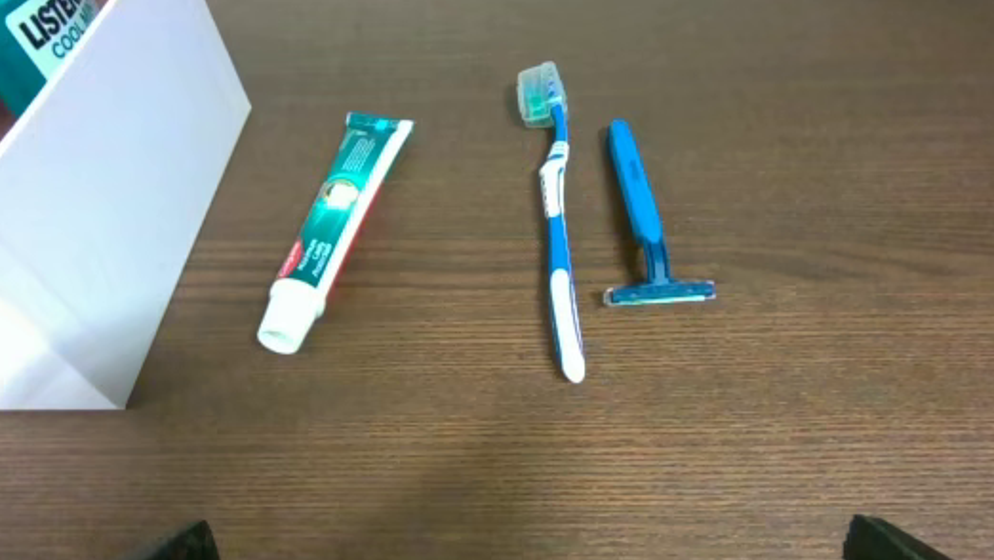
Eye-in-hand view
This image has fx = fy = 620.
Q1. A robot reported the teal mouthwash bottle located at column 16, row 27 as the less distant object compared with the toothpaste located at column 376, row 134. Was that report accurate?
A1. yes

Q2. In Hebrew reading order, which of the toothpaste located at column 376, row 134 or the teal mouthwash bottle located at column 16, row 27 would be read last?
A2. the teal mouthwash bottle

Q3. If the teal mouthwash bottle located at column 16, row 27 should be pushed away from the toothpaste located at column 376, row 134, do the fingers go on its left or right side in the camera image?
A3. right

